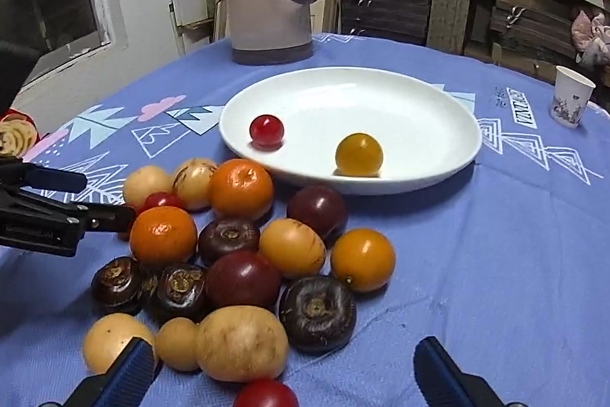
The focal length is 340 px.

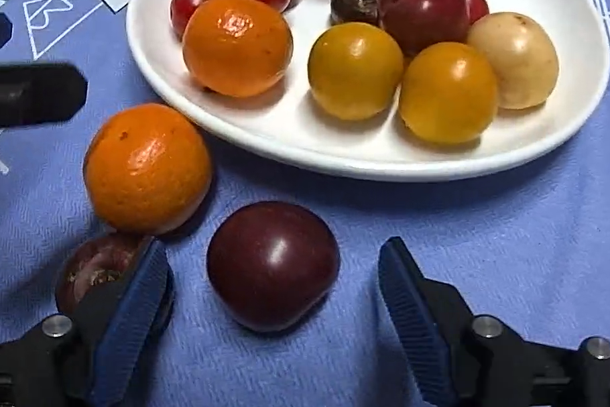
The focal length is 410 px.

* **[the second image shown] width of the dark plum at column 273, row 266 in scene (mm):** 38
